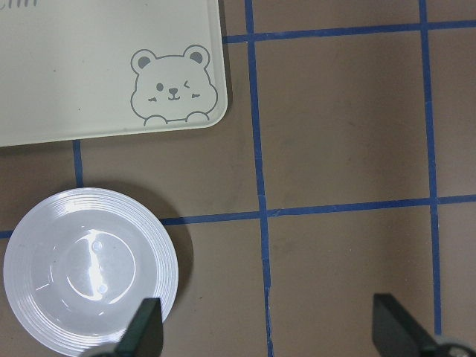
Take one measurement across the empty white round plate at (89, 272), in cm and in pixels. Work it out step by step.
Physical span ≈ 22.2 cm
Opposite edges: (12, 309), (164, 228)
Span in the image = √((164 − 12)² + (309 − 228)²) = 172 px
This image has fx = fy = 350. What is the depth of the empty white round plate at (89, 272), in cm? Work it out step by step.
Distance = focal length × physical span / span in the image = 350 × 22.2 / 172 = 45.2 cm
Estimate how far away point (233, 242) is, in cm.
47.8
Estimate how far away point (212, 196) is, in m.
0.474
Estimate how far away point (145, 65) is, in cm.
46.0
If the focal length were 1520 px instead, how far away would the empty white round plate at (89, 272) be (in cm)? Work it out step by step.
Distance = focal length × physical span / span in the image = 1520 × 22.2 / 172 = 196.2 cm
